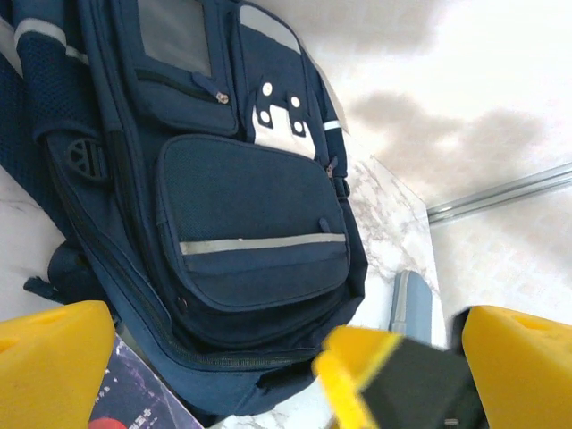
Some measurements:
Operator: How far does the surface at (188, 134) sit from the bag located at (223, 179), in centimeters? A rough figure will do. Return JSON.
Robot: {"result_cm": 5}
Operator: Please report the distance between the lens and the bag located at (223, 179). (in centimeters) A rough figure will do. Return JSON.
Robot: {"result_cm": 31}
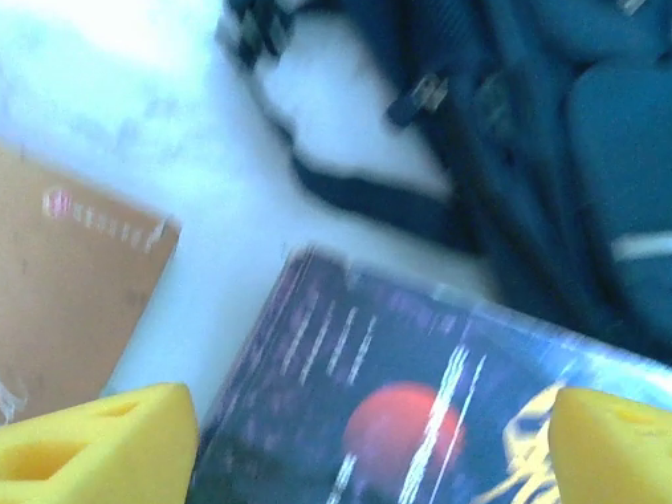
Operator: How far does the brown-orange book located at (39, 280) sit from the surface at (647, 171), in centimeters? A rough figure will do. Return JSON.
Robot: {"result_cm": 28}
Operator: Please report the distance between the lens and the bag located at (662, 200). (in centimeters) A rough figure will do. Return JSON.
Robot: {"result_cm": 26}
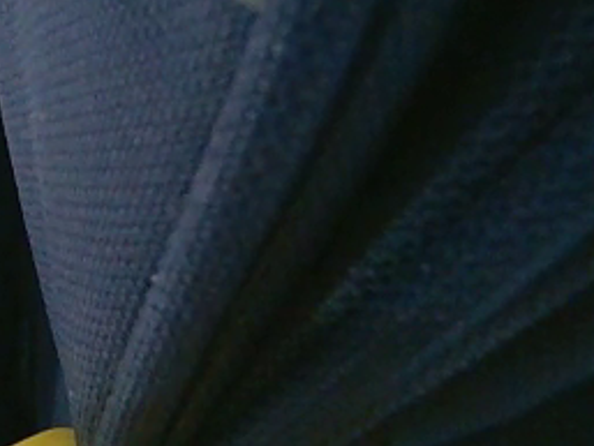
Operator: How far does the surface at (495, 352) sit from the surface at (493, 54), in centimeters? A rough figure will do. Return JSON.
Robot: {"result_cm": 2}
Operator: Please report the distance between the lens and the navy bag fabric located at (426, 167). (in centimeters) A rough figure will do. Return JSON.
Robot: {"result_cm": 6}
